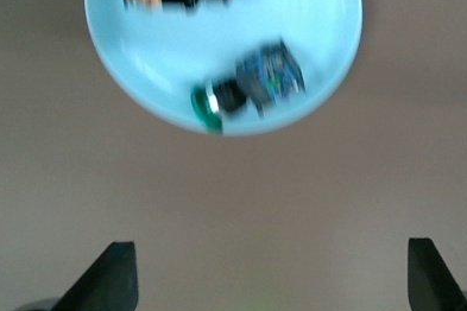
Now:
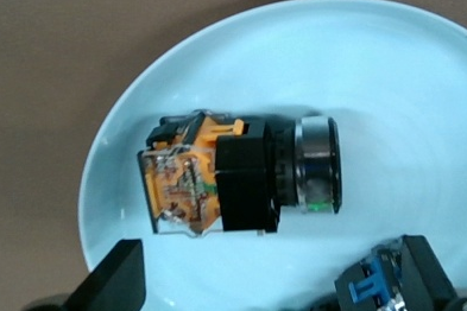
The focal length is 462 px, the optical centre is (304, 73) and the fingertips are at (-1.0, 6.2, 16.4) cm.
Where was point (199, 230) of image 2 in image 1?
[149, 8]
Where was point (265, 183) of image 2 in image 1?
out of view
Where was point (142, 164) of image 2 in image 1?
out of view
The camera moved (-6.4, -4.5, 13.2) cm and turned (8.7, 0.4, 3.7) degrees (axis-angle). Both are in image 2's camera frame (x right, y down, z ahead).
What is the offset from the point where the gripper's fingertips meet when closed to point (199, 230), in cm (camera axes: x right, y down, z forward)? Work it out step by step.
In image 1: (149, 8)
Lens distortion: small
Without the rotation = (149, 8) rotated by (-8.7, -0.4, -3.7) degrees = (145, 89)
Shift in y = 89 - 230 = -141 px
Pixels from centre = 89 - 73 = 16 px
Depth = (focal length × move down - pixels from centre × move ahead) / shift = (462 × (-4.5) - 16 × 13.2) / (-141) = (-2079 - 211.2) / (-141) = -2290.2 / (-141) = 16.2 cm
Right of the camera = (x - centre x) × depth / focal length = (199 - 304) × 16.2 / 462 = -3.7 cm
Down from the camera = (y - centre y) × depth / focal length = (230 - 73) × 16.2 / 462 = 5.5 cm
Offset = (right, down, depth) - fingertips = (-3.7, 5.5, 16.2) - (-1.0, 6.2, 16.4) = (-2.7, -0.7, -0.2) cm
Is that point where the fingertips would close? maybe
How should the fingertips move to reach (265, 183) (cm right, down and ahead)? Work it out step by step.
In image 1: out of view, so can't triangulate
Depth ≈ 15.3 cm
Right of the camera = (x - centre x) × depth / focal length = (265 - 304) × 15.3 / 462 = -1.3 cm
Down from the camera = (y - centre y) × depth / focal length = (183 - 73) × 15.3 / 462 = 3.6 cm
Offset = (right, down, depth) - fingertips = (-1.3, 3.6, 15.3) - (-1.0, 6.2, 16.4) = (-0.3, -2.6, -1.1) cm
Is that point where the fingertips would close? no
